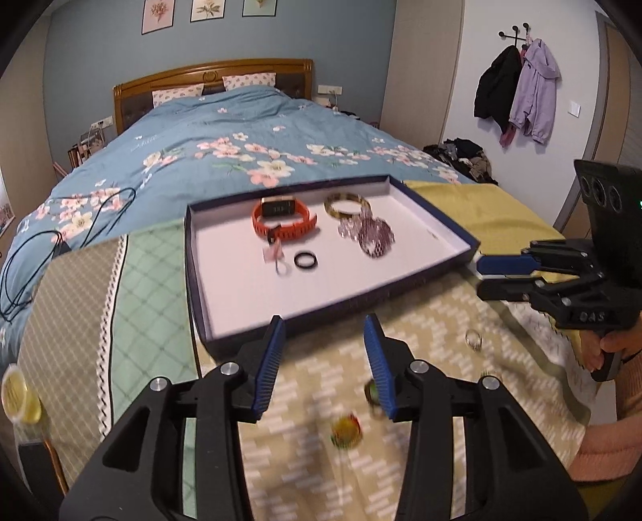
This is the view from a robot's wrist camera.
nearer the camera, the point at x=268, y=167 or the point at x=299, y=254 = the point at x=299, y=254
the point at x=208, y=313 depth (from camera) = 0.187 m
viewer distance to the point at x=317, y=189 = 0.326 m
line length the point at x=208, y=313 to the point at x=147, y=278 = 0.089 m
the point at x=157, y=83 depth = 1.289 m
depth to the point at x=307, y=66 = 1.750 m
